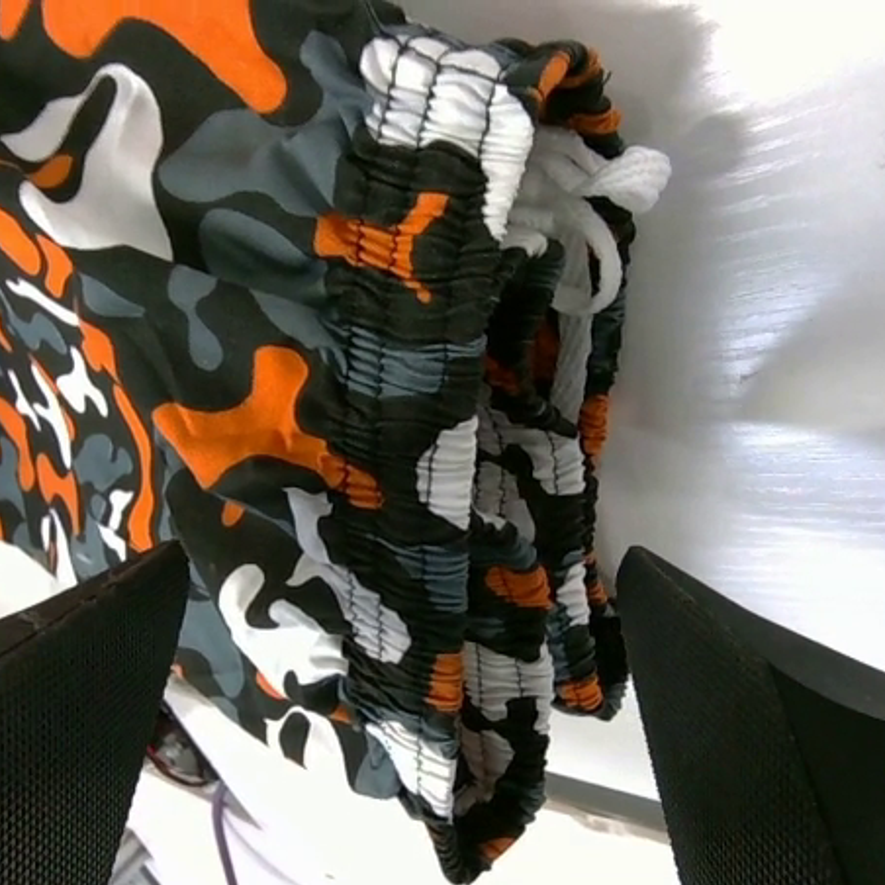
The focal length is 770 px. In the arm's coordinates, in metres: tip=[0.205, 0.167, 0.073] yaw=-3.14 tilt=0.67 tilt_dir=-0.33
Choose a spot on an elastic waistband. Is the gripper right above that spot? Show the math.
Elastic waistband: at (433, 492)
Spot straight below the gripper: (400, 562)
Offset right in the image ≈ 0.010 m
Offset up in the image ≈ 0.024 m
Image right, in the arm's axes = (cos(yaw), sin(yaw)) = (cos(-3.14), sin(-3.14)) = (-1.000, -0.002)
Image up, in the arm's axes = (-sin(yaw), cos(yaw)) = (0.002, -1.000)
Move = offset right × image right + offset up × image up = 0.010 × (-1.000, -0.002) + 0.024 × (0.002, -1.000) = (-0.010, -0.024) m
Goal = tip + move = (0.205, 0.167) + (-0.010, -0.024) = (0.195, 0.143) m
Distance to move = √((-0.010)² + (-0.024)²) = 0.026 m
Lined up (within 0.02 m)? 0.026 ≥ 0.02, so no
